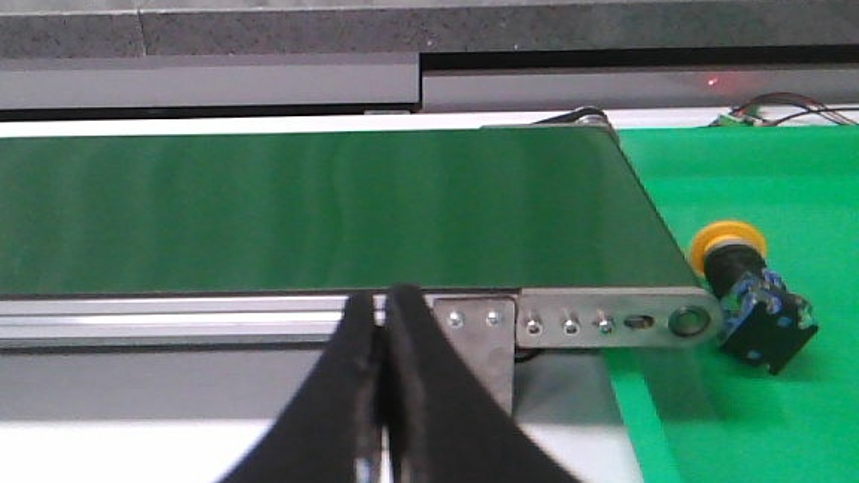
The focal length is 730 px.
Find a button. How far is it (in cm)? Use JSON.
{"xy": [746, 295], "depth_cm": 34.2}
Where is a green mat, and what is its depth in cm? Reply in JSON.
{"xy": [755, 431], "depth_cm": 31.5}
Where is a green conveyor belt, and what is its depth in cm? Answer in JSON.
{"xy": [263, 207], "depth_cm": 37.0}
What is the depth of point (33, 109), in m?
0.642
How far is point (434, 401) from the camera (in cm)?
8.1
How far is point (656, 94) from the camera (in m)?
0.610
